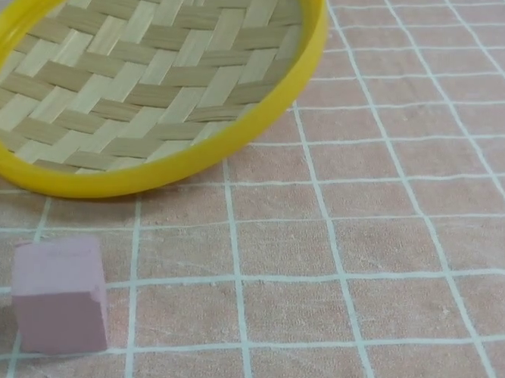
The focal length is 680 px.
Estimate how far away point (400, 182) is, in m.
0.370
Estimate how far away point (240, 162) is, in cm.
39.0
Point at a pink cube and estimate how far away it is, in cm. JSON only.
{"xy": [57, 264], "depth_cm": 27.6}
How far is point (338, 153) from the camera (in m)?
0.394
